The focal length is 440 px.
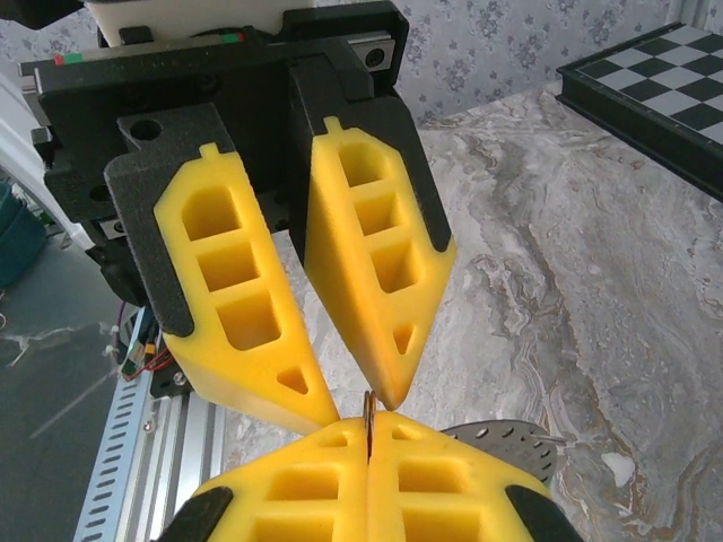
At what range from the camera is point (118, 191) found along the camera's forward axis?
84 mm

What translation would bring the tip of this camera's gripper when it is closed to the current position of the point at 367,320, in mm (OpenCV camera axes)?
(0, -25, 2)

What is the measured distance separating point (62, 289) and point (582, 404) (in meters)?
0.658

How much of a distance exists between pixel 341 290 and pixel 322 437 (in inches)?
1.46

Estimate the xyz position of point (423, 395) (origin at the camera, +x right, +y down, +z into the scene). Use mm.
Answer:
(50, 103, 365)

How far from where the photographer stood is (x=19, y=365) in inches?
20.90

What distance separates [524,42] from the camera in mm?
666

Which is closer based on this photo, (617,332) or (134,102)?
(134,102)

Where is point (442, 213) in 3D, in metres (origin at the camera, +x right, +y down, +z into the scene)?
(0.019, -0.014, 0.104)

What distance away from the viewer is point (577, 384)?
0.338 m

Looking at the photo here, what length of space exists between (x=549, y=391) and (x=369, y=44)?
0.302 meters

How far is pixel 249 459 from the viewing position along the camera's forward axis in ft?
1.206

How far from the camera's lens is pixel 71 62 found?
93 millimetres

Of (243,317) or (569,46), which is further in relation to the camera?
(569,46)

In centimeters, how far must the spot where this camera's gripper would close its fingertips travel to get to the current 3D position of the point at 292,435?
30.4

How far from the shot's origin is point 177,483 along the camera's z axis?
370 millimetres

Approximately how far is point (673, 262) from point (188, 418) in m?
0.466

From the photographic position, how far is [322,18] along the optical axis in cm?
11.8

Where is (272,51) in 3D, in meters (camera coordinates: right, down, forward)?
(-0.022, -0.053, 0.105)

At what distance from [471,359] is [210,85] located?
326 millimetres

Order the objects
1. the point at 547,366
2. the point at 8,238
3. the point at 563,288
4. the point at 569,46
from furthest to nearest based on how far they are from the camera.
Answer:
1. the point at 569,46
2. the point at 8,238
3. the point at 563,288
4. the point at 547,366

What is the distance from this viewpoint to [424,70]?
0.669m

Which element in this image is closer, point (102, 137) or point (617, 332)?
point (102, 137)

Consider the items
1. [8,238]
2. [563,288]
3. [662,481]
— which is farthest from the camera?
[8,238]

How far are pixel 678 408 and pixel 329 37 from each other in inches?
13.42

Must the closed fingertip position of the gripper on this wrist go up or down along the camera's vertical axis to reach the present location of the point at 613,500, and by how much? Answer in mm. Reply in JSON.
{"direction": "down", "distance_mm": 112}

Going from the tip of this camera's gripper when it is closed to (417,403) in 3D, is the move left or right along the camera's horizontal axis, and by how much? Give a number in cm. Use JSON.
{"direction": "right", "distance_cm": 4.4}
